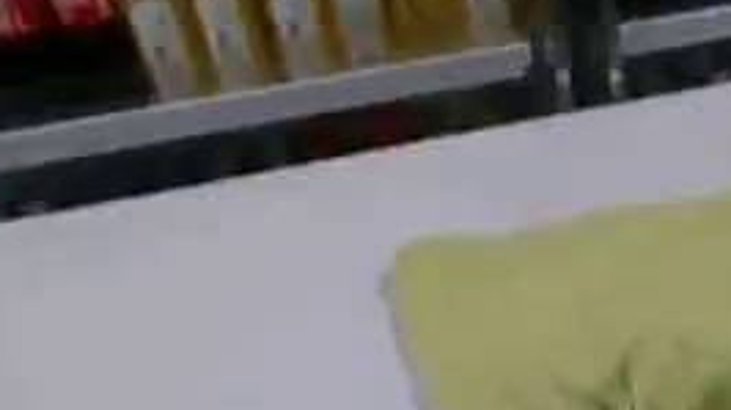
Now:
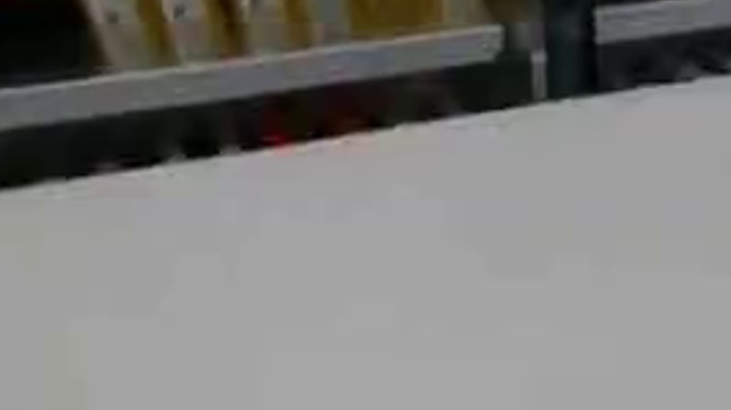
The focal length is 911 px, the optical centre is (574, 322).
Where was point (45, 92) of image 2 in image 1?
[100, 122]
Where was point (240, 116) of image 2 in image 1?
[285, 135]
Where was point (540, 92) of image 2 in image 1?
[566, 104]
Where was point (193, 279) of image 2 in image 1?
[189, 294]
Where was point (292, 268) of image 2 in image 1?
[279, 282]
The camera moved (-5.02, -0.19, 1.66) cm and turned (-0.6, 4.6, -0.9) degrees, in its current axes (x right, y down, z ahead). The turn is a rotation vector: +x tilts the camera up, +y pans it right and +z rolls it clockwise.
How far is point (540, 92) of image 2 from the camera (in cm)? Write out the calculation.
In image 1: (566, 104)
Lens distortion: small
Corrected for the turn = (566, 104) rotated by (0.6, -4.6, 0.9) degrees = (496, 92)
Disparity in x = 496 - 540 = -44 px
Pixels from centre = 496 - 574 = -78 px
Depth = (focal length × move right - pixels from centre × move ahead) / disparity = (911 × (-5.02) - (-78) × 1.66) / (-44) = (-4573.22 - (-129.48)) / (-44) = -4443.74 / (-44) = 101.0 cm
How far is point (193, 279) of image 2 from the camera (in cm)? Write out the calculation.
In image 1: (189, 294)
Lens distortion: small
Corrected for the turn = (189, 294) rotated by (0.6, -4.6, 0.9) degrees = (100, 276)
Disparity in x = 100 - 193 = -93 px
Pixels from centre = 100 - 574 = -474 px
Depth = (focal length × move right - pixels from centre × move ahead) / disparity = (911 × (-5.02) - (-474) × 1.66) / (-93) = (-4573.22 - (-786.84)) / (-93) = -3786.38 / (-93) = 40.7 cm
